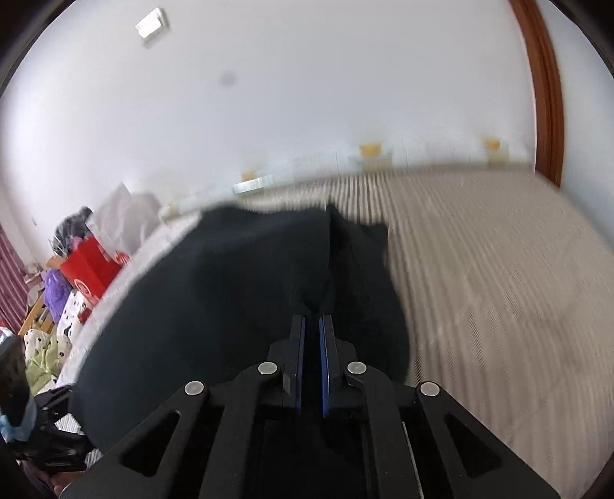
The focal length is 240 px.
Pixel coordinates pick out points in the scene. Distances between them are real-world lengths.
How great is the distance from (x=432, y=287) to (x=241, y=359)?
0.166m

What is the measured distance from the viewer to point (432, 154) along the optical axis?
0.343m

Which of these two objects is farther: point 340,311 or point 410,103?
point 410,103

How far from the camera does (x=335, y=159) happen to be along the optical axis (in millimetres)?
399

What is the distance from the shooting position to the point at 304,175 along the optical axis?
0.413 m

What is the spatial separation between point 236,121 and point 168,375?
46.1cm

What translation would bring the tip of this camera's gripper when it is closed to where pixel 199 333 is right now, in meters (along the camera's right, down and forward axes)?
(-0.079, 0.013, 0.017)

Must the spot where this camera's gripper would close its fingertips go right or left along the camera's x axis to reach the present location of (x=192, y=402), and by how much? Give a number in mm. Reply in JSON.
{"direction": "left", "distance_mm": 39}

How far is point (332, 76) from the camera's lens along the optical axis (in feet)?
1.070

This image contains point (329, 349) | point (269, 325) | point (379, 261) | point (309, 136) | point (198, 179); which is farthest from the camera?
point (198, 179)

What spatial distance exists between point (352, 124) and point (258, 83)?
0.198 m

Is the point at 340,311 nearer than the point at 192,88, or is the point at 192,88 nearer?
the point at 340,311

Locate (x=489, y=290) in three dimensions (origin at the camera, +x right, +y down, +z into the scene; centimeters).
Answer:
(15.8, 2.6, 16.6)

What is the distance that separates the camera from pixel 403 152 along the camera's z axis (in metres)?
0.358

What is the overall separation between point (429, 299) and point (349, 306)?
3.21 inches

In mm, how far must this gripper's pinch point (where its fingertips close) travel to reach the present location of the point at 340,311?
27

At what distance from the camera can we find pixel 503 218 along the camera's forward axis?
22.4cm

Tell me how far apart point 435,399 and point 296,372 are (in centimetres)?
4.9

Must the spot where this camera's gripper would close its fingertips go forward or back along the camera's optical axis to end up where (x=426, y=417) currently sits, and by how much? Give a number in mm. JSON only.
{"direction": "back", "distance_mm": 77}

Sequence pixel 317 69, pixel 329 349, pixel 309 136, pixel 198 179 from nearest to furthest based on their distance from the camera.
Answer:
pixel 329 349, pixel 317 69, pixel 309 136, pixel 198 179

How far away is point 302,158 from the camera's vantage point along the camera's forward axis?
432 mm

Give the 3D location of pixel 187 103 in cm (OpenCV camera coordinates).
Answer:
(-27.1, -34.6, 38.1)

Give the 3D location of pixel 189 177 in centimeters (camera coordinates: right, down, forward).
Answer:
(-30.2, -20.8, 50.5)

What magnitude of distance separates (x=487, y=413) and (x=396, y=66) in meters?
0.482

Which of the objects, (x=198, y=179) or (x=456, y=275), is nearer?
(x=456, y=275)

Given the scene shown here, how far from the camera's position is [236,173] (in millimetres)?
481

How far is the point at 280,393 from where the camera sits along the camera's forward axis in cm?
7.0
